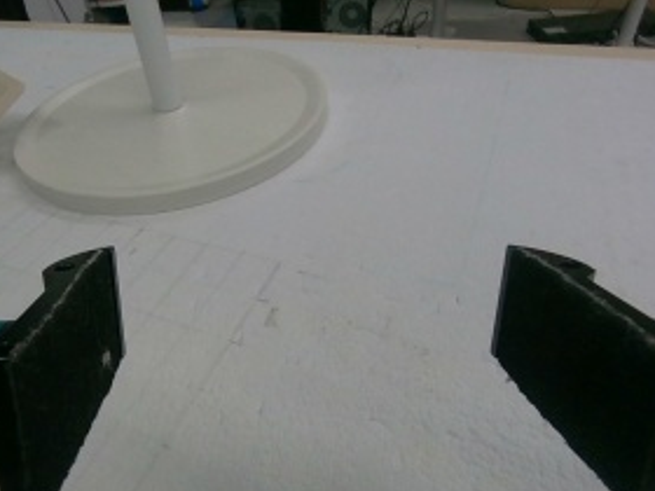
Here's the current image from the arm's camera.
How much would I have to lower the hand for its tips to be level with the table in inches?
3.0 in
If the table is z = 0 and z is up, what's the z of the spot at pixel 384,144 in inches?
0.0 in
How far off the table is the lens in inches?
6.1 in
